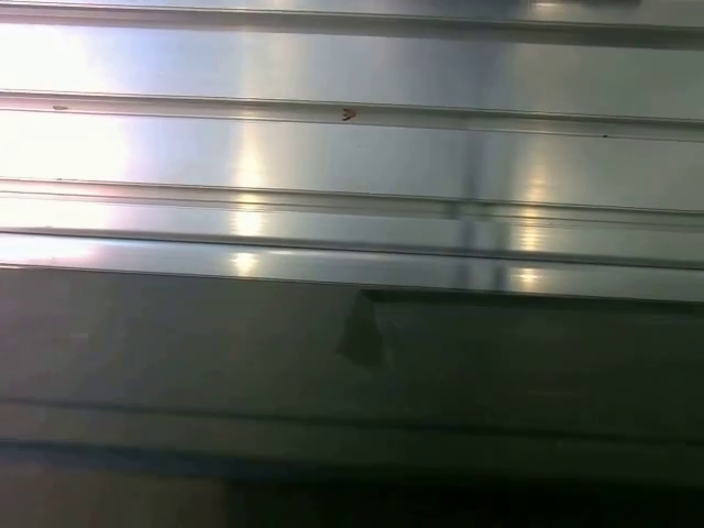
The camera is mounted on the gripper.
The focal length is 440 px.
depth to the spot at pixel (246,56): 19.6cm
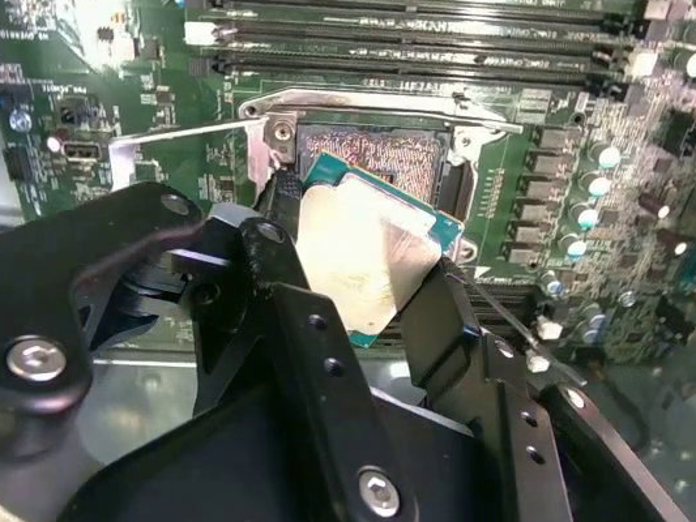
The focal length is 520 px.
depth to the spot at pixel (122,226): 8.7cm
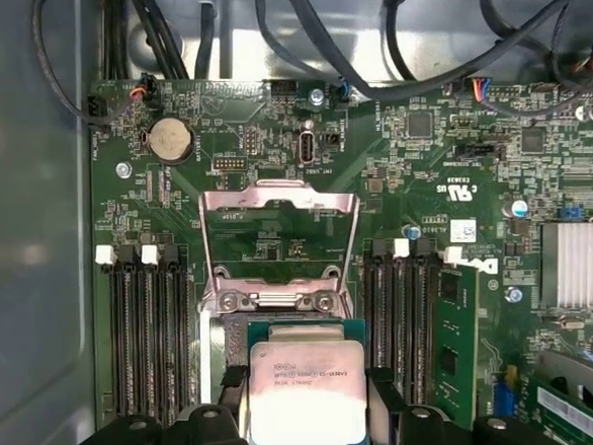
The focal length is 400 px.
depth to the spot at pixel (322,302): 19.6cm
